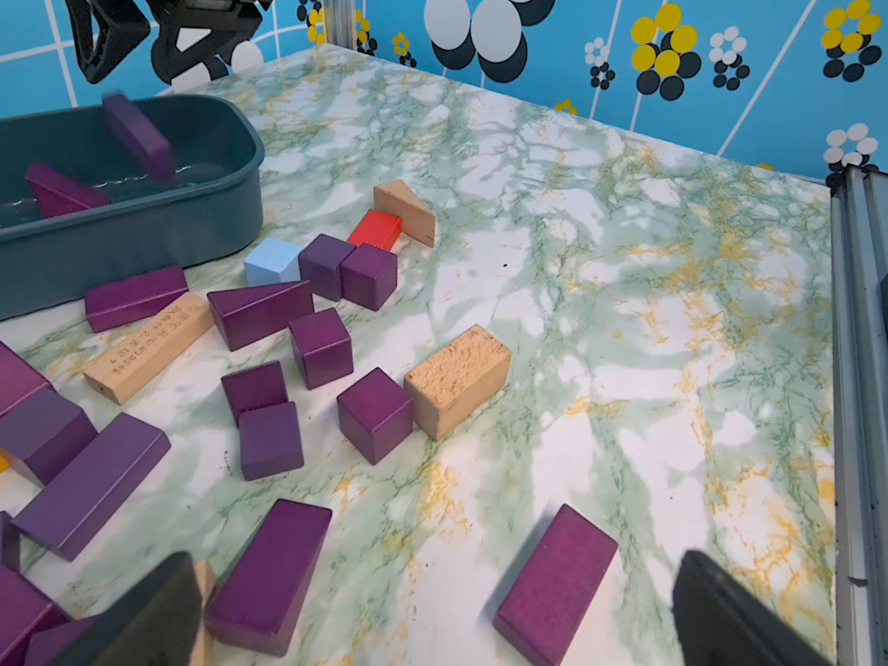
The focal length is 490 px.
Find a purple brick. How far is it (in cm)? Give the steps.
Pixel: (255, 607)
Opposite edges: (237, 562), (308, 586)
Span in pixels = sqrt((308 - 237)^2 + (586 - 562)^2) = 75 px
Real span ≈ 3.2 cm
Distance = focal length * real span / span in pixels = 490 * 3.2 / 75 = 20.9 cm
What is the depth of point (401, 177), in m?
0.483
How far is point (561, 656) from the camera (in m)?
0.191
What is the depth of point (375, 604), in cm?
21.3
